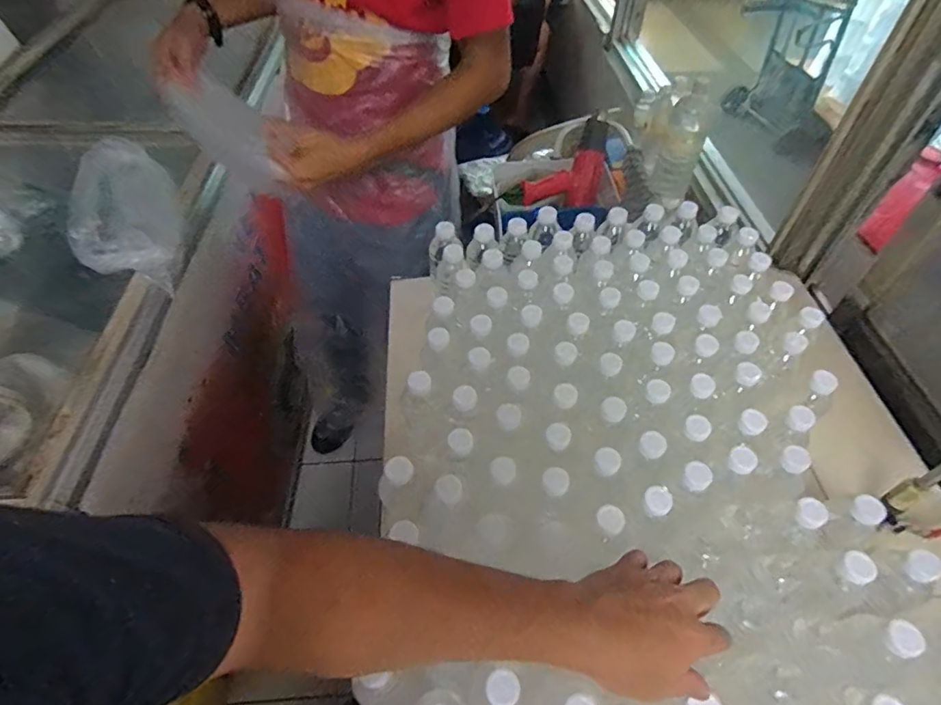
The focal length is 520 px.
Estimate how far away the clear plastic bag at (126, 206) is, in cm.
87.7
